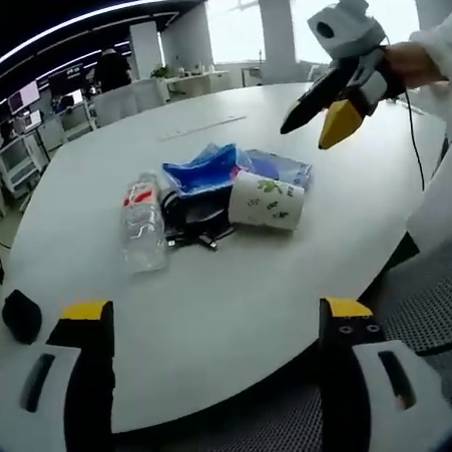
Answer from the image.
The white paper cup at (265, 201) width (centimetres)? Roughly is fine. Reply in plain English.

In reality, the white paper cup at (265, 201) is 5 cm wide.

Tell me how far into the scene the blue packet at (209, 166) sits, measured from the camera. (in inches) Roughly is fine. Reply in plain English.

The blue packet at (209, 166) appears at a camera distance of 13 in.

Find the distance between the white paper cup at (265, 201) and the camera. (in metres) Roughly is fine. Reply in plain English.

The camera sees the white paper cup at (265, 201) at a depth of 0.23 m.

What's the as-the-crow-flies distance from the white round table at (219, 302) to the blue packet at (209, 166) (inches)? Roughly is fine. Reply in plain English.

The blue packet at (209, 166) lies at a distance from the white round table at (219, 302) of about 8 in.

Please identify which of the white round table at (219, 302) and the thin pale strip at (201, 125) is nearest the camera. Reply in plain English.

Of the white round table at (219, 302) and the thin pale strip at (201, 125), the shallower in depth is the white round table.

